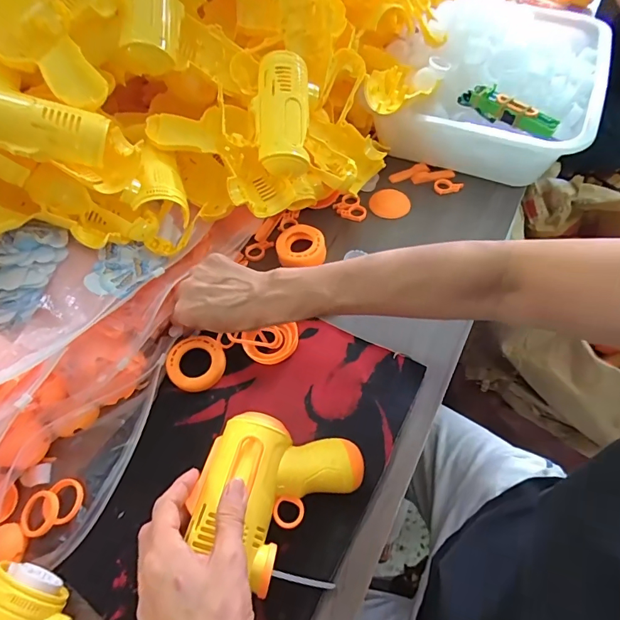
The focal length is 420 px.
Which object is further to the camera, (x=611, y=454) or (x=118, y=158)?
(x=118, y=158)

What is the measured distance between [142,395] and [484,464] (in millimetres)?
407

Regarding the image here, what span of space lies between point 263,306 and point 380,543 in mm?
221

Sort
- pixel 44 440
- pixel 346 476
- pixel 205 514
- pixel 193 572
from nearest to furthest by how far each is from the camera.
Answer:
1. pixel 193 572
2. pixel 205 514
3. pixel 346 476
4. pixel 44 440

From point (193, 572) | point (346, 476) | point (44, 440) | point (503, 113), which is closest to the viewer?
point (193, 572)

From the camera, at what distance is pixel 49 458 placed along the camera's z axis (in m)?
0.384

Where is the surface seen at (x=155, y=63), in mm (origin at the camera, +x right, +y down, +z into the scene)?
(-157, -250, 423)

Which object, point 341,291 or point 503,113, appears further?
point 503,113

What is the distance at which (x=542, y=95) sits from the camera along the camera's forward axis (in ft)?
1.765

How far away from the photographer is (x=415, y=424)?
15.35 inches

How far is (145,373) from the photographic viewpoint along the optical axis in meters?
0.414

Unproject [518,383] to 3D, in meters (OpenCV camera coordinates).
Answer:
(0.340, 0.119, 0.678)

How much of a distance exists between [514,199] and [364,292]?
33.0 cm

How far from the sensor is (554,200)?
0.802 m

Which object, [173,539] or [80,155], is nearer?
[173,539]

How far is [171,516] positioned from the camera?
0.285 m

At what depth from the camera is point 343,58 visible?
479mm

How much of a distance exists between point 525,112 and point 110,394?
0.570m

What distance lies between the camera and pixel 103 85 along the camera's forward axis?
1.243 feet

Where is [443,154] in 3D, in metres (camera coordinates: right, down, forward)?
(0.181, -0.210, 0.564)

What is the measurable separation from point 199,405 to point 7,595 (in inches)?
7.43

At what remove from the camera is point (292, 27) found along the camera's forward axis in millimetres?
470

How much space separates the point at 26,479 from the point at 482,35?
2.343 feet
